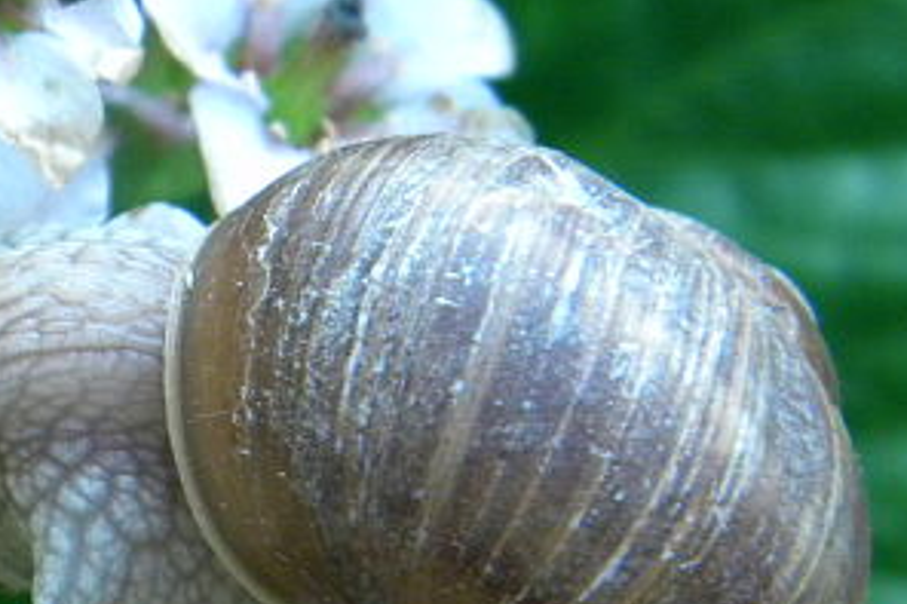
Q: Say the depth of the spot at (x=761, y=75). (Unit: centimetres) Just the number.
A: 25.4
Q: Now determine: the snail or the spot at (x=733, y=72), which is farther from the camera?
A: spot at (x=733, y=72)
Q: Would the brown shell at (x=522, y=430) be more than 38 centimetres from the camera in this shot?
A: no
